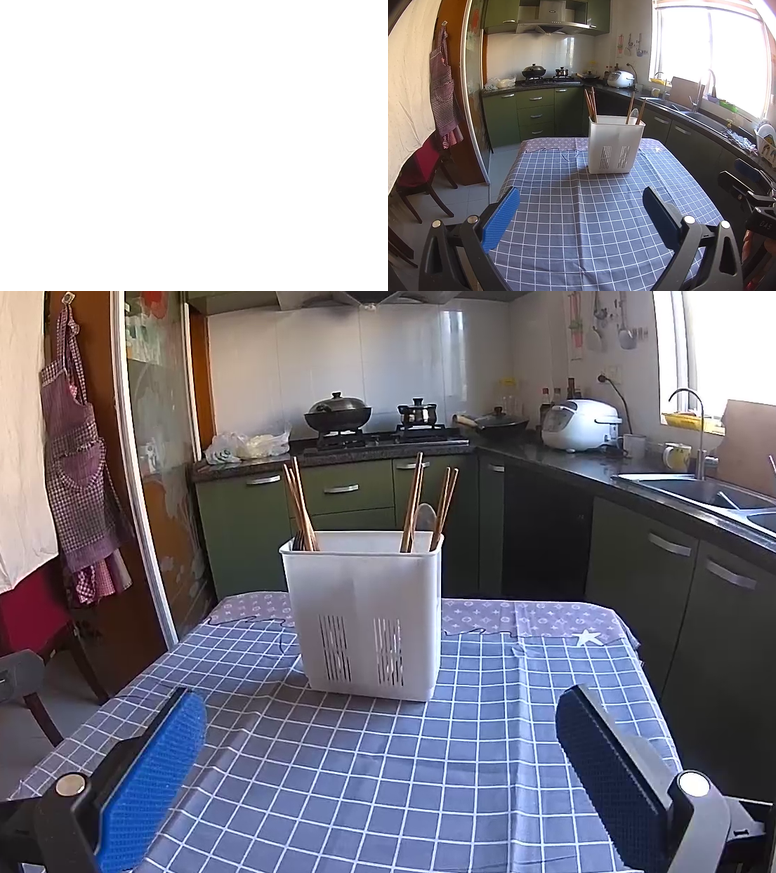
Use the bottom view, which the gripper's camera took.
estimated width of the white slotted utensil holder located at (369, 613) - 140 millimeters
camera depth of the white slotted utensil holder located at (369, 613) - 385 millimeters
